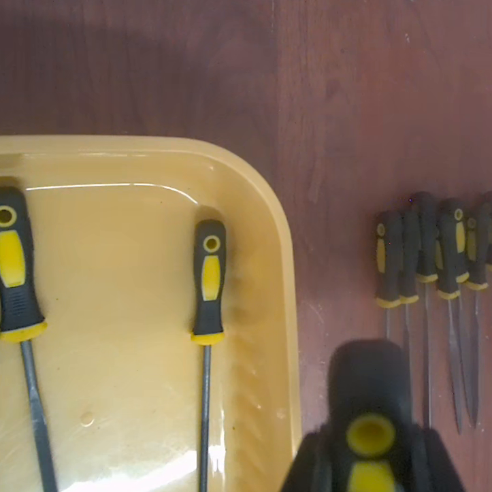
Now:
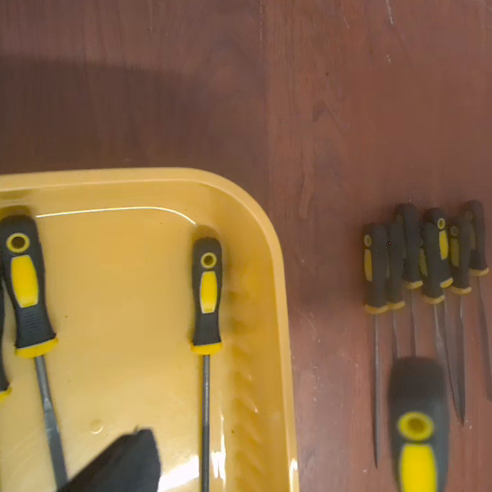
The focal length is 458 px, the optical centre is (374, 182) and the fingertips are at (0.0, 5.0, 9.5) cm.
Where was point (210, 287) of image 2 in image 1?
[213, 272]
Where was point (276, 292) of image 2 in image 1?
[284, 281]
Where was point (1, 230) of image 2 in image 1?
out of view
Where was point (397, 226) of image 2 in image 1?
[412, 216]
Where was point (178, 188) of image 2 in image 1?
[181, 164]
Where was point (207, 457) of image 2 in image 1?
[205, 455]
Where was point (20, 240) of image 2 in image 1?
[7, 214]
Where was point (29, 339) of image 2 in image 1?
[15, 322]
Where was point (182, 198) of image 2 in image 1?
[185, 175]
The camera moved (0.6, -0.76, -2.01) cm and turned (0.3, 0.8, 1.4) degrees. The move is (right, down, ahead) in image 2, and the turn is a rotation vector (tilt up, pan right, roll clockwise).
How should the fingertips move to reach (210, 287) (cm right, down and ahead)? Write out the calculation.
Same point in image 1: (213, 272)
Lens distortion: small
Without the rotation = (213, 272) rotated by (-0.3, -0.8, -1.4) degrees = (208, 279)
Disparity in y = 279 - 287 = -8 px, too small to triangulate
Estimated depth ~ 25.9 cm
Right of the camera ~ -9.3 cm
Down from the camera ~ 5.5 cm
Offset = (right, down, depth) - fingertips = (-9.3, 5.5, 25.9) - (0.0, 5.0, 9.5) = (-9.3, 0.5, 16.4) cm
Would closing now pinch that exact spot? no
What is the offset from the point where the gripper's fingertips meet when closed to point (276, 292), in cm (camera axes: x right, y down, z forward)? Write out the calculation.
Same point in image 1: (284, 281)
Lens distortion: small
Without the rotation = (284, 281) rotated by (-0.3, -0.8, -1.4) degrees = (280, 286)
Disparity in y = 286 - 292 = -6 px, too small to triangulate
Estimated depth ~ 22.9 cm
Right of the camera ~ -4.9 cm
Down from the camera ~ 5.1 cm
Offset = (right, down, depth) - fingertips = (-4.9, 5.1, 22.9) - (0.0, 5.0, 9.5) = (-4.9, 0.1, 13.4) cm
Would closing now pinch that exact spot? no
